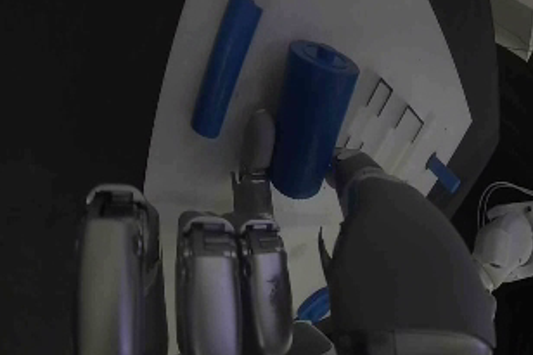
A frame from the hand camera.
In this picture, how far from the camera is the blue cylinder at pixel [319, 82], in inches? roughly 3.6 inches
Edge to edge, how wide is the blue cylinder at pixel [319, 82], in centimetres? roughly 2.9 centimetres
